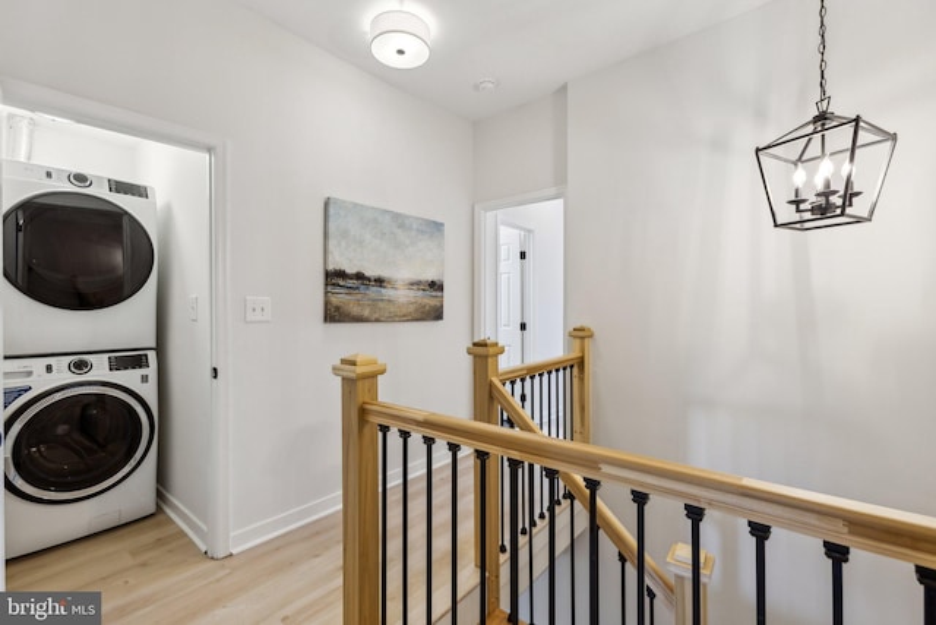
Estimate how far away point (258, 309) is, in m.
2.129
